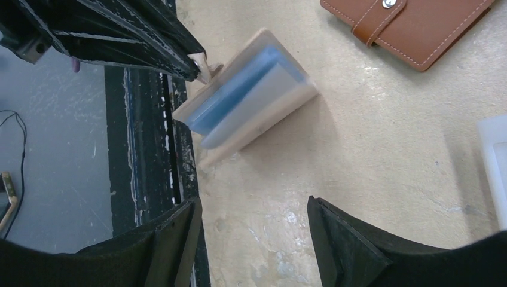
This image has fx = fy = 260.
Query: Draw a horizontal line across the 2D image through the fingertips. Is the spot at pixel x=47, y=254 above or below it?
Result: below
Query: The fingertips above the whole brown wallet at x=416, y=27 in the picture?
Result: no
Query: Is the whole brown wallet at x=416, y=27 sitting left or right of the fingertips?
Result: right
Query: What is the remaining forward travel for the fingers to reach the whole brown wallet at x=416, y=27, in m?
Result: 0.105 m
